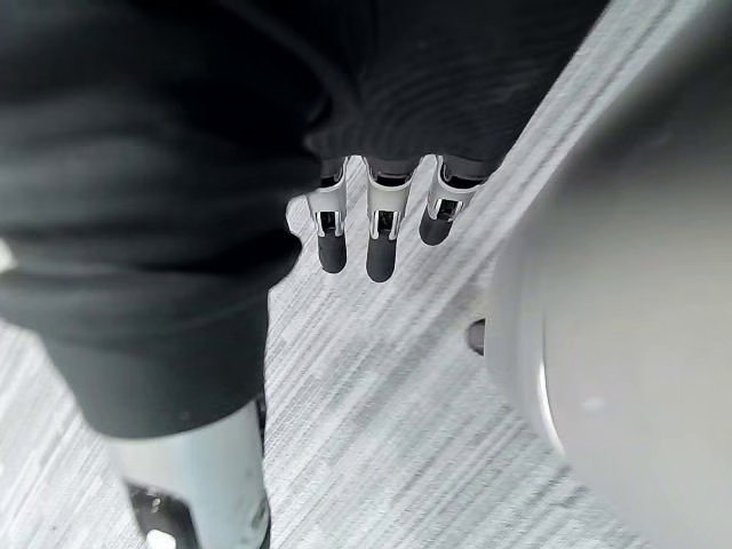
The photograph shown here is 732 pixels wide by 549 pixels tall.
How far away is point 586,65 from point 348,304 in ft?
1.75

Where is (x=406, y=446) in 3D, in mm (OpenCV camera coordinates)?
(84, 262, 576)

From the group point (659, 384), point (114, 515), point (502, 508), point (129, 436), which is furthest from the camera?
point (114, 515)

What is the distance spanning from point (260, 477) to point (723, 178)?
0.12 m

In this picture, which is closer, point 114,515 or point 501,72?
point 501,72

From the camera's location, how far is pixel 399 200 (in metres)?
0.14

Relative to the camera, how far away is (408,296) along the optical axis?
60.2cm

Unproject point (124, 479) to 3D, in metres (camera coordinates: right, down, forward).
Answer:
(-0.040, 0.033, 0.060)

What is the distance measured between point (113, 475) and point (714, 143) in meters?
1.22

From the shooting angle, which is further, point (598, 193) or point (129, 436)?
point (598, 193)

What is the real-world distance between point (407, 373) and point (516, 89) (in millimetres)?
554

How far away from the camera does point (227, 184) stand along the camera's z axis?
0.157 ft

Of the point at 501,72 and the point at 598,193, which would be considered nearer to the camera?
the point at 501,72

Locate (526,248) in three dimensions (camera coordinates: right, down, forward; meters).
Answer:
(0.061, -0.015, 0.124)

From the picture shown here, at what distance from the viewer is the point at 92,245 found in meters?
0.04

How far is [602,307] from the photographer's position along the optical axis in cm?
9.6

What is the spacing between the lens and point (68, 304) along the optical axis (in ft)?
0.15

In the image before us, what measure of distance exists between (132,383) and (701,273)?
0.12 m

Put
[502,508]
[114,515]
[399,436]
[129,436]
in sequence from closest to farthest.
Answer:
[129,436] → [502,508] → [399,436] → [114,515]

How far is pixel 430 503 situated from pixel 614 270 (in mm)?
575

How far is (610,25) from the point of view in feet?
1.68

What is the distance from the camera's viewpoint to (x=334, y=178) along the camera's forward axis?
0.11m

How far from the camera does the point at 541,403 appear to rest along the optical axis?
115mm
